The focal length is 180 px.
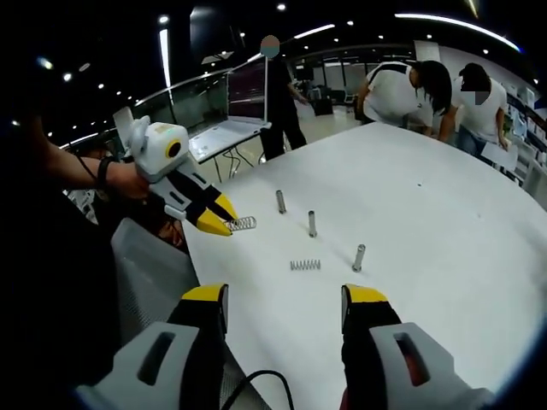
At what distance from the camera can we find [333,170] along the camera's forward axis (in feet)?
1.752

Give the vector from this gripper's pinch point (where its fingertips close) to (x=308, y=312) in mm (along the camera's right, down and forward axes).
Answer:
(37, 89, 105)

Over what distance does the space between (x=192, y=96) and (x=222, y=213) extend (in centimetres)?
624.4

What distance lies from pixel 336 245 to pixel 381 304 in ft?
0.828

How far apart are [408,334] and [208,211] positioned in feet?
0.767

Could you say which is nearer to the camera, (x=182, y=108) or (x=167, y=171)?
(x=167, y=171)

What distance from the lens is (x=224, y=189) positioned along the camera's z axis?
56.2cm

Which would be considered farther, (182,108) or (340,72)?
(182,108)

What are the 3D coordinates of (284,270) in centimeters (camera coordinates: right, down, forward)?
(0.6, 10.5, 29.8)

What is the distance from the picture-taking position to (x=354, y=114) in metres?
4.282

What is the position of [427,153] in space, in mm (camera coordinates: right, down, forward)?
(622, -235, 551)

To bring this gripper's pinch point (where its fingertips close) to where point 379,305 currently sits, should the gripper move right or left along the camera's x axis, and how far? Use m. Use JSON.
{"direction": "right", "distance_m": 0.045}

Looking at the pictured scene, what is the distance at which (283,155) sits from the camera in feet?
2.249

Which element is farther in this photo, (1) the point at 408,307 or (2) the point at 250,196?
(2) the point at 250,196

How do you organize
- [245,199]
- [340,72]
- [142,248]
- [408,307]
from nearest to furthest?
1. [408,307]
2. [142,248]
3. [245,199]
4. [340,72]

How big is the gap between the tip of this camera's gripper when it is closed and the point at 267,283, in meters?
0.172

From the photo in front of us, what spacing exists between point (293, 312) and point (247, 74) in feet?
2.283

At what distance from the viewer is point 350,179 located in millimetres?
478

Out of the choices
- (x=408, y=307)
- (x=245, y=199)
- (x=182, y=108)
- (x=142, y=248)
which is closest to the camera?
(x=408, y=307)

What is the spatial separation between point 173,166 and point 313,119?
4.896 m

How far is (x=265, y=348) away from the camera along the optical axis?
7.72 inches

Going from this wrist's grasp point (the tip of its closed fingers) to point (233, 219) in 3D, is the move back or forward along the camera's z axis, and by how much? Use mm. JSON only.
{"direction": "forward", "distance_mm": 115}

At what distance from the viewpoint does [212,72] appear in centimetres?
433.1

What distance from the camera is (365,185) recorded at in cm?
44.4

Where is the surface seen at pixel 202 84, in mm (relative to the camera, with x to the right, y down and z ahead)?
(-2511, -4039, 4441)

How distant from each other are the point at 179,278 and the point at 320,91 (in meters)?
5.608

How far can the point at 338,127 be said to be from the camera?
3.444m
